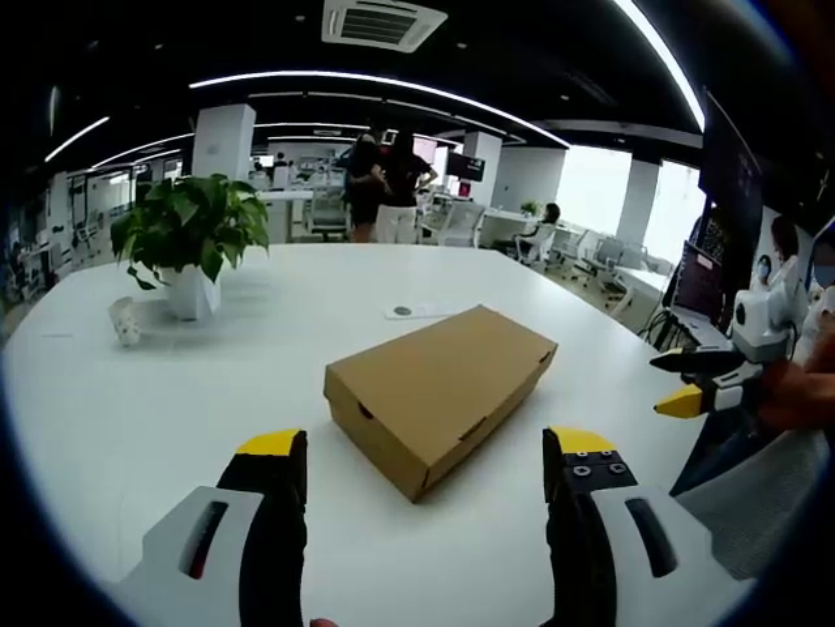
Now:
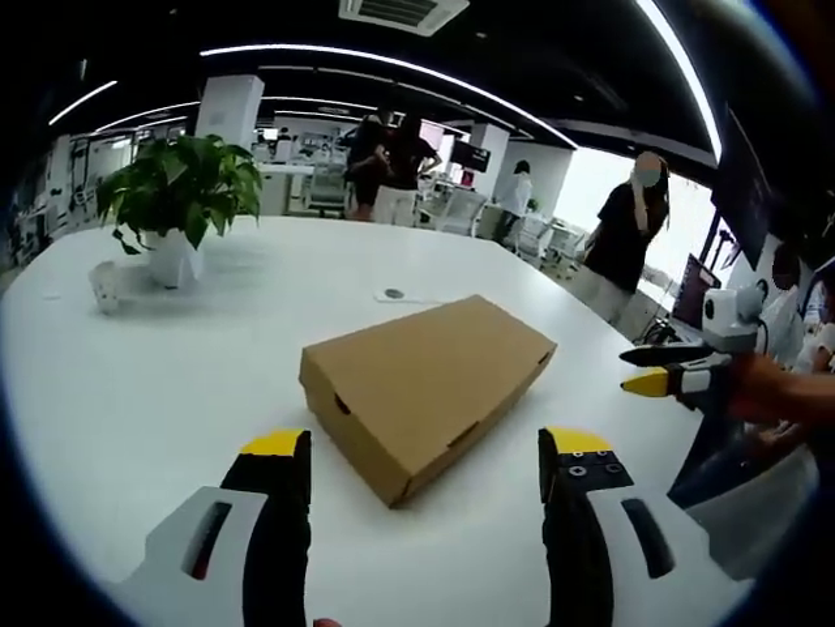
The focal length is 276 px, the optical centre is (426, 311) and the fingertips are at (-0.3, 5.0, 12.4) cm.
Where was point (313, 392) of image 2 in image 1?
[337, 404]
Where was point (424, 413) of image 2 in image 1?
[438, 413]
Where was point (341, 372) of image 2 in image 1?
[362, 384]
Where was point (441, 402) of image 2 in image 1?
[452, 403]
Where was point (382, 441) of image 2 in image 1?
[402, 439]
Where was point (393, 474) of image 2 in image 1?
[413, 468]
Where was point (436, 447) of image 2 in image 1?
[450, 441]
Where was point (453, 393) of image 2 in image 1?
[462, 394]
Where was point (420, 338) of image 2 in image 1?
[429, 349]
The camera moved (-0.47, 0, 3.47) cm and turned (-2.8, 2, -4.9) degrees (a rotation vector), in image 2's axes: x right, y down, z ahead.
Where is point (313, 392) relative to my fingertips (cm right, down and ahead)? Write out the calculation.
In image 1: (337, 404)
Lens distortion: small
Without the rotation = (337, 404) rotated by (2.8, -2, 4.9) degrees = (321, 382)
Parallax in y = 382 - 392 = -10 px
Pixels from centre = 382 - 311 = 71 px
Depth = (focal length * move down - pixels from centre * move ahead) / parallax = (276 * 0 - 71 * 3.47) / (-10) = (0 - 246.37) / (-10) = -246.37 / (-10) = 24.6 cm
Right of the camera ~ -11.1 cm
Down from the camera ~ 7.9 cm
From the fingertips = (right, down, depth) - fingertips = (-11.1, 7.9, 24.6) - (-0.3, 5.0, 12.4) = (-10.8, 2.9, 12.2) cm
Between the fingers? no
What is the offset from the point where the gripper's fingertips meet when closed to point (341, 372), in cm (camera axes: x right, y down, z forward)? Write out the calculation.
In image 1: (362, 384)
Lens distortion: small
Without the rotation = (362, 384) rotated by (2.8, -2, 4.9) degrees = (347, 364)
Parallax in y = 364 - 372 = -8 px, too small to triangulate
Depth ~ 22.9 cm
Right of the camera ~ -7.5 cm
Down from the camera ~ 5.4 cm
From the fingertips = (right, down, depth) - fingertips = (-7.5, 5.4, 22.9) - (-0.3, 5.0, 12.4) = (-7.2, 0.4, 10.5) cm
Between the fingers? no
